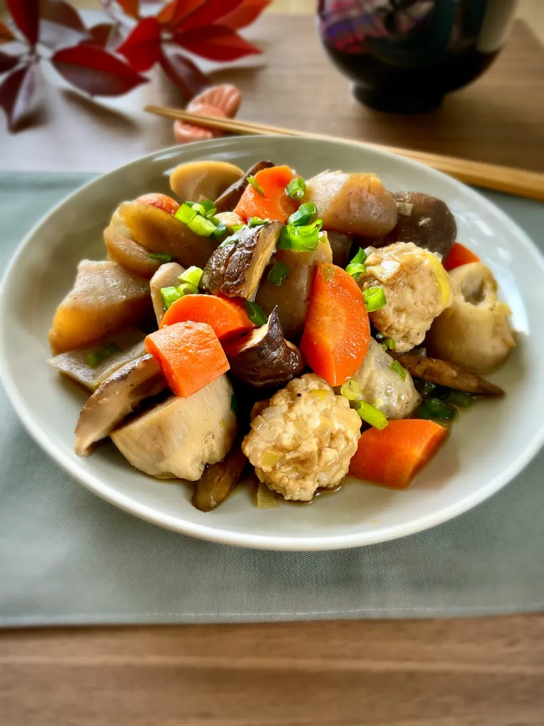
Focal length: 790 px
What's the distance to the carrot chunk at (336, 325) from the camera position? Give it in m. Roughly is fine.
0.27 metres, roughly.
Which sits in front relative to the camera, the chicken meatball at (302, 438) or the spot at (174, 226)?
That would be the chicken meatball at (302, 438).
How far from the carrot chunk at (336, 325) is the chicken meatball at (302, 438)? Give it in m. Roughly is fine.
Just about 0.04 metres.
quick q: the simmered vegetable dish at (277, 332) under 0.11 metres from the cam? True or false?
false
